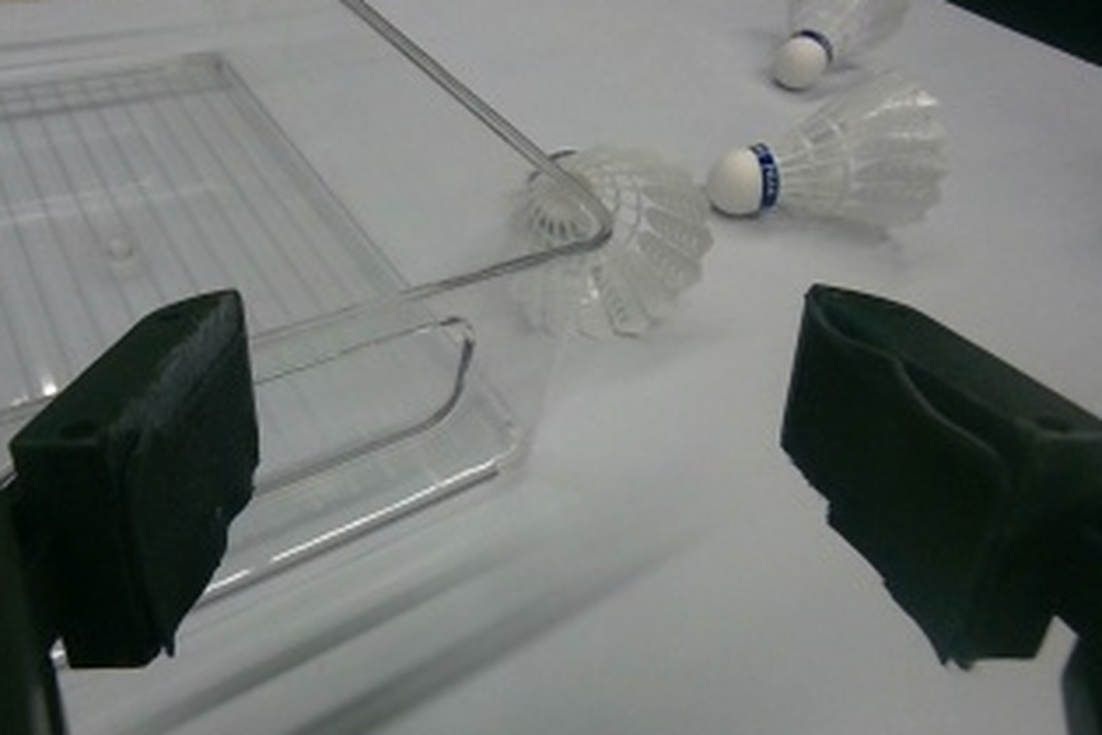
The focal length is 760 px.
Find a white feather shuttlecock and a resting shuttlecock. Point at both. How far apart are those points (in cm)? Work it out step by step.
White feather shuttlecock: at (610, 288), depth ≈ 26.2 cm
Resting shuttlecock: at (848, 8), depth ≈ 39.8 cm
Offset in the image plane ≈ 22.3 cm
Depth offset = 39.8 − 26.2 = 13.6 cm
Total distance = √(offset in the image plane² + depth offset²) = √(22.3² + 13.6²) = 26.1 cm
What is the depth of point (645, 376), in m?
0.238
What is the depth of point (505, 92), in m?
0.362
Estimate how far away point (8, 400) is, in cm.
19.6
